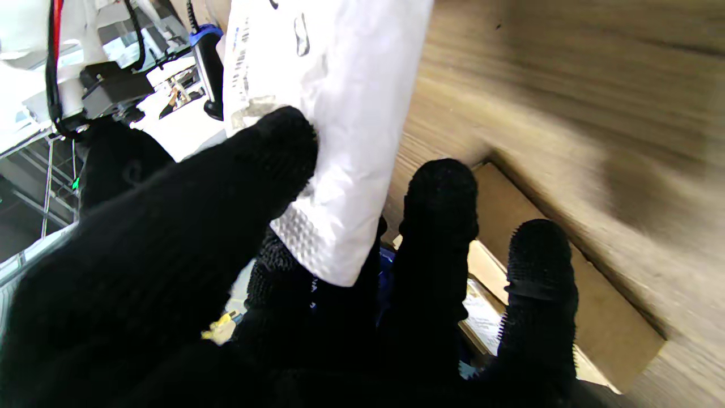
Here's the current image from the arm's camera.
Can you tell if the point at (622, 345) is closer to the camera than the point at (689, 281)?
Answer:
No.
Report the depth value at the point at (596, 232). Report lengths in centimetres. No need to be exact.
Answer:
12 centimeters.
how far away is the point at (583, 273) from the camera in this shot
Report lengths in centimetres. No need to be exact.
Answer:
13 centimeters.
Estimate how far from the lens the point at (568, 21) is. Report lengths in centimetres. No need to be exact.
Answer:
9 centimeters.
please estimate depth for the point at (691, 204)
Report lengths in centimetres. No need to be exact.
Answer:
9 centimeters.
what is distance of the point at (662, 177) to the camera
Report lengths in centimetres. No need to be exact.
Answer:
9 centimeters.
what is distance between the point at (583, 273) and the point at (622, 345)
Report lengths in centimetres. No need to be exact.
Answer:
3 centimeters.
